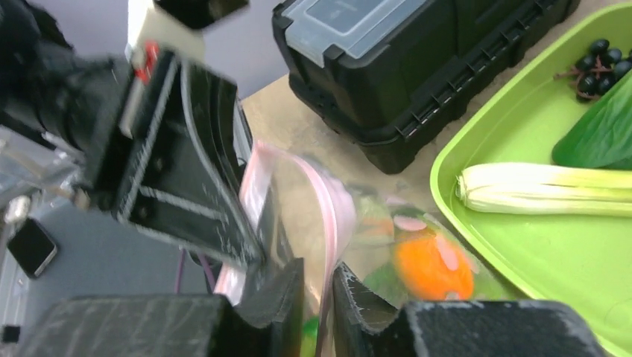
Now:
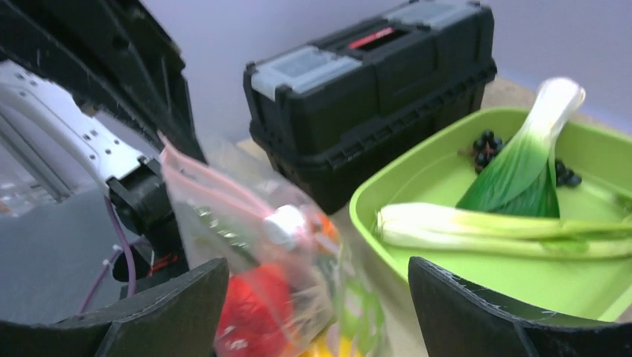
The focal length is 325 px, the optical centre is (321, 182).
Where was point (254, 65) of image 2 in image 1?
[283, 8]
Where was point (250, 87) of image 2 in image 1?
[284, 42]
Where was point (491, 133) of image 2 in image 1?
[606, 43]
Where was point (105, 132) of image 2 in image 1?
hidden
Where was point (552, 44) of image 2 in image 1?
out of view
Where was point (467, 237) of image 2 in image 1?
[573, 201]
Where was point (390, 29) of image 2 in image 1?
out of view
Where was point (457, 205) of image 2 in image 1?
[557, 151]
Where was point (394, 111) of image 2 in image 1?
[476, 44]
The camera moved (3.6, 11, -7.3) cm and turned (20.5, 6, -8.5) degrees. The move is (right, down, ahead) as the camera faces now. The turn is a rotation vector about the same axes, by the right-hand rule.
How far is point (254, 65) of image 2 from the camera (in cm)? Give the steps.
In image 1: (283, 8)
Lens distortion: small
Corrected for the turn = (283, 8) rotated by (-20.5, -6, 8.5) degrees = (270, 131)
Shift in y = 131 - 65 = 66 px
Pixels from centre = 131 - 182 = -51 px
Depth = (focal length · move down - pixels from centre · move ahead) / shift = (325 · 11 - (-51) · (-7.3)) / 66 = (3575 - 372.3) / 66 = 3202.7 / 66 = 48.5 cm
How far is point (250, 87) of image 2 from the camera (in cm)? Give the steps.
In image 1: (284, 42)
Lens distortion: small
Corrected for the turn = (284, 42) rotated by (-20.5, -6, 8.5) degrees = (265, 159)
Shift in y = 159 - 87 = 72 px
Pixels from centre = 159 - 182 = -23 px
Depth = (focal length · move down - pixels from centre · move ahead) / shift = (325 · 11 - (-23) · (-7.3)) / 72 = (3575 - 167.9) / 72 = 3407.1 / 72 = 47.3 cm
